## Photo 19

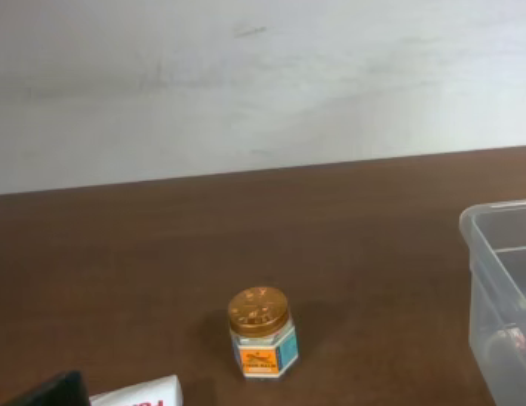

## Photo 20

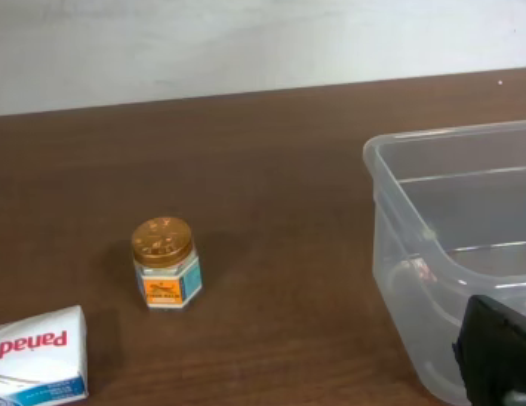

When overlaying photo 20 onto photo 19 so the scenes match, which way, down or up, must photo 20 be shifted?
down

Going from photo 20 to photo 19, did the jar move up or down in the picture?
down

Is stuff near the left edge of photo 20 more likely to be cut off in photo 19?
no

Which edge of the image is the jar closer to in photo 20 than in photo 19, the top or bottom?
top

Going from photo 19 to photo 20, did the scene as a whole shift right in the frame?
no

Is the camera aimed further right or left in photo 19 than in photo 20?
left

